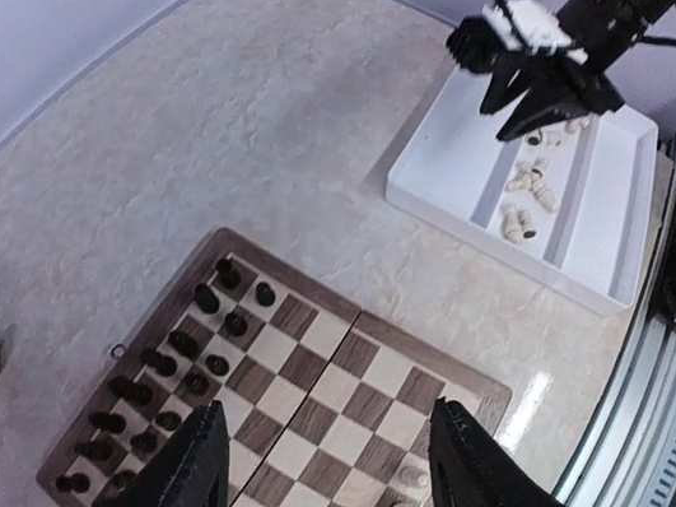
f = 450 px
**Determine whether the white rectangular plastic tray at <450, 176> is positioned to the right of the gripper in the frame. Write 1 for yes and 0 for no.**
1

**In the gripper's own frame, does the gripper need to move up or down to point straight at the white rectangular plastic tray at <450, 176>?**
down

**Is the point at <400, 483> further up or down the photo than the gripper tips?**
down

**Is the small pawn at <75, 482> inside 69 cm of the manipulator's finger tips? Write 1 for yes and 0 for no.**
1

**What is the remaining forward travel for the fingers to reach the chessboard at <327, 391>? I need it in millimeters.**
163 mm

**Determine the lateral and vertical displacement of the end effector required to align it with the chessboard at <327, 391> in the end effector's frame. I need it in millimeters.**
right 3 mm and down 183 mm

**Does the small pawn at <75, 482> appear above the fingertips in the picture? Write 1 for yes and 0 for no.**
0

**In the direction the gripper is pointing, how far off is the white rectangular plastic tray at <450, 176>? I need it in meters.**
0.350 m

